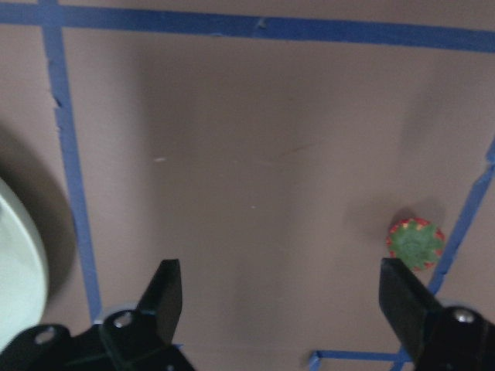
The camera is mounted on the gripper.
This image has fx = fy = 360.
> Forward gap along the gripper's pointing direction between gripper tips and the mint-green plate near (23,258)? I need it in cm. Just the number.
5.2
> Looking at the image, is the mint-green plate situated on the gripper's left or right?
left
